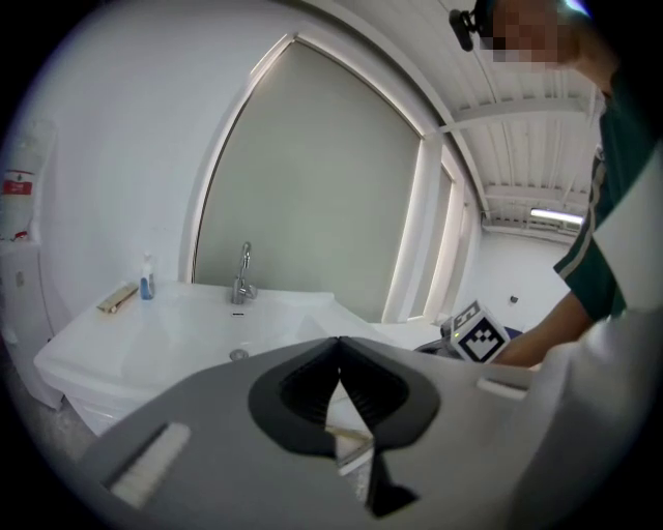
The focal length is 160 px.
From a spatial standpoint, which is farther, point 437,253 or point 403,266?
point 437,253

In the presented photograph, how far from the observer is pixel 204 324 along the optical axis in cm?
43.9

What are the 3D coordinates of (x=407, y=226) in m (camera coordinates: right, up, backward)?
(0.701, 0.362, -1.364)

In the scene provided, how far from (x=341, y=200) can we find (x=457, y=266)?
99.02 inches

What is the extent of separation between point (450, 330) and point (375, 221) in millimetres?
1032

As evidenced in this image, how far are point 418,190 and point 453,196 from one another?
1074 mm

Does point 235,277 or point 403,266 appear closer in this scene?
point 235,277

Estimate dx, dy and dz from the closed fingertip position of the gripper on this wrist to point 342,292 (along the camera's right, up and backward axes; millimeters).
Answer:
(60, -145, -989)

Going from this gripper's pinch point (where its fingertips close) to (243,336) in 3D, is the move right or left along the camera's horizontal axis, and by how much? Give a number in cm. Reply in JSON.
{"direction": "left", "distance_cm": 34.2}

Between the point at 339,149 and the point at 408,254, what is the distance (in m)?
1.035

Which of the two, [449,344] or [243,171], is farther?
[243,171]

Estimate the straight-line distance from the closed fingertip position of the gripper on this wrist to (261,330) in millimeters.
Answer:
573

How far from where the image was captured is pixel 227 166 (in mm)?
579

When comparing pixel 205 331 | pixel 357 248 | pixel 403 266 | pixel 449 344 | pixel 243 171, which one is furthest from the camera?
pixel 403 266

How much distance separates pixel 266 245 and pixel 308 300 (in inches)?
13.80

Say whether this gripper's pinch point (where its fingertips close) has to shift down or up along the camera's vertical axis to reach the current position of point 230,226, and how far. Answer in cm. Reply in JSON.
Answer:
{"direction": "up", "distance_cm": 23.5}

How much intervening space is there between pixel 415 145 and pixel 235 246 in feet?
5.983

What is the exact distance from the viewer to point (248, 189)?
656mm

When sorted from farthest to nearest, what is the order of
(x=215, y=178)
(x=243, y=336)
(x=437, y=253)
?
(x=437, y=253) → (x=215, y=178) → (x=243, y=336)

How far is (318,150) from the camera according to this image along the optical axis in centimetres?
78.9

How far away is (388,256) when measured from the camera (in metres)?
1.312

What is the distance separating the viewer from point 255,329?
0.544 m

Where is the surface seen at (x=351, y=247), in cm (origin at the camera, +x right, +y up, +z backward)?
(12.9, 11.5, -106.3)

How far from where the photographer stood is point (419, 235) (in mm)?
1295

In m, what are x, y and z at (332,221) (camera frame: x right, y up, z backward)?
(-0.005, 0.268, -0.936)

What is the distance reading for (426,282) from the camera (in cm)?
183.3

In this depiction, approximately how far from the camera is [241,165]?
61.2 cm
